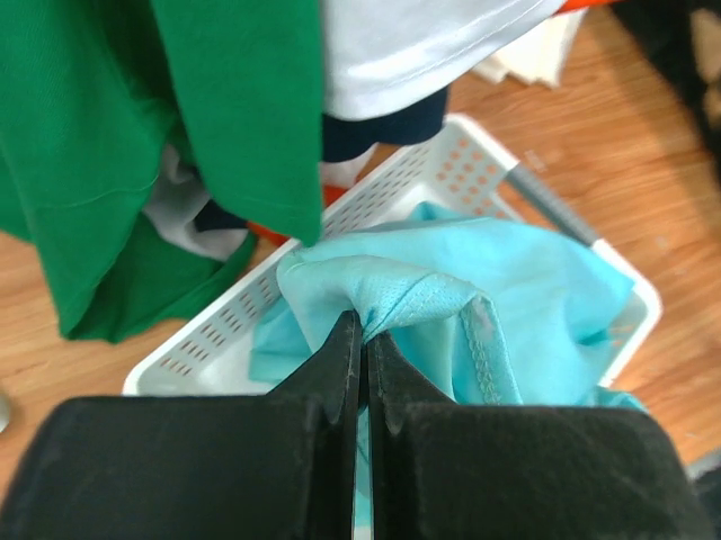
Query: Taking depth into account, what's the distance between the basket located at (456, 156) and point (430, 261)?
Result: About 13.4 centimeters.
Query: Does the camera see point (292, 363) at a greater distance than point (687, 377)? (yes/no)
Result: No.
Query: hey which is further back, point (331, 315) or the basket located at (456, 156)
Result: The basket located at (456, 156).
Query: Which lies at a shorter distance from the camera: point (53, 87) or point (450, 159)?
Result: Point (53, 87).
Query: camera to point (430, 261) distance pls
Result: About 25.0 centimeters.
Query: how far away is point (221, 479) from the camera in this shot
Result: About 3.0 centimeters.
